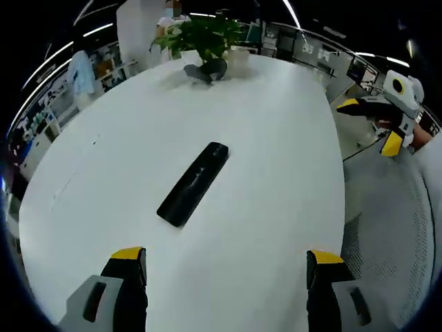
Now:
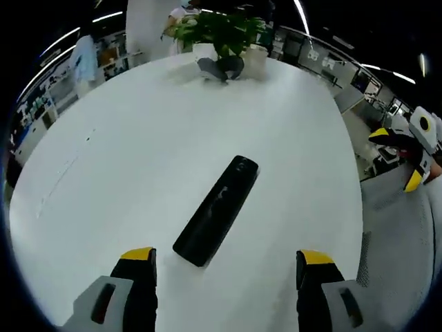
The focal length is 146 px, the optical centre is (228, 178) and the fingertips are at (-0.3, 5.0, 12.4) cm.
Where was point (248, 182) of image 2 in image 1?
[221, 163]
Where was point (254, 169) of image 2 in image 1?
[226, 151]
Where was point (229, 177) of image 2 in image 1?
[205, 160]
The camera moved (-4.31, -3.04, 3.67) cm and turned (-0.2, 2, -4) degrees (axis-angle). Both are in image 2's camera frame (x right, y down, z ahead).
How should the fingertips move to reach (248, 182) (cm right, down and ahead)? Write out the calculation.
Same point in image 1: (221, 163)
Lens distortion: small
Without the rotation = (221, 163) rotated by (0.2, -2, 4) degrees = (217, 162)
Disparity in x = 217 − 248 = -31 px
Pixels from centre = 217 − 228 = -11 px
Depth = (focal length × move right − pixels from centre × move ahead) / disparity = (146 × (-4.31) − (-11) × 3.67) / (-31) = (-629.26 − (-40.37)) / (-31) = -588.89 / (-31) = 19.0 cm
Right of the camera = (x − centre x) × depth / focal length = (248 − 228) × 19.0 / 146 = 2.6 cm
Down from the camera = (y − centre y) × depth / focal length = (182 − 178) × 19.0 / 146 = 0.5 cm
From the fingertips = (right, down, depth) − fingertips = (2.6, 0.5, 19.0) − (-0.3, 5.0, 12.4) = (2.9, -4.5, 6.6) cm
Between the fingers? no
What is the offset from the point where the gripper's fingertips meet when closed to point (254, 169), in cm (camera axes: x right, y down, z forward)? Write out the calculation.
Same point in image 1: (226, 151)
Lens distortion: small
Without the rotation = (226, 151) rotated by (0.2, -2, 4) degrees = (223, 150)
Disparity in x = 223 − 254 = -31 px
Pixels from centre = 223 − 228 = -5 px
Depth = (focal length × move right − pixels from centre × move ahead) / disparity = (146 × (-4.31) − (-5) × 3.67) / (-31) = (-629.26 − (-18.35)) / (-31) = -610.91 / (-31) = 19.7 cm
Right of the camera = (x − centre x) × depth / focal length = (254 − 228) × 19.7 / 146 = 3.5 cm
Down from the camera = (y − centre y) × depth / focal length = (169 − 178) × 19.7 / 146 = -1.2 cm
From the fingertips = (right, down, depth) − fingertips = (3.5, -1.2, 19.7) − (-0.3, 5.0, 12.4) = (3.8, -6.2, 7.3) cm
Between the fingers? no
